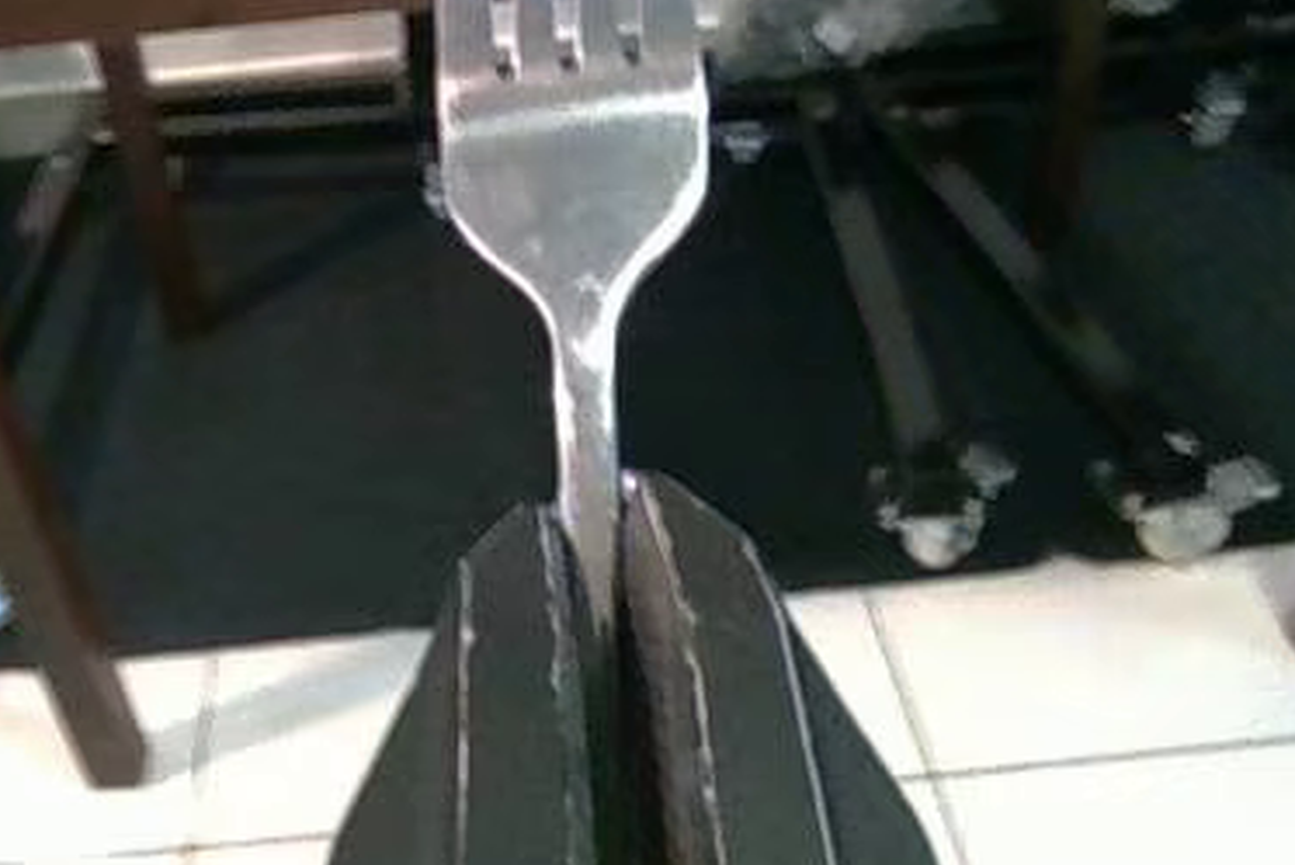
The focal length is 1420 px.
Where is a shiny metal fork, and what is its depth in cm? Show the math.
Pixel: (574, 140)
Edge pixels: (439, 140), (706, 132)
Apparent size = sqrt((706 - 439)^2 + (140 - 132)^2) = 267 px
Real size ≈ 2.3 cm
Depth = focal length * real size / apparent size = 1420 * 2.3 / 267 = 12.2 cm
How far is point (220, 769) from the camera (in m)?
1.01
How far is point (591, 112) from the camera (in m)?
0.12
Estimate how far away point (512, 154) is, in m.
0.12
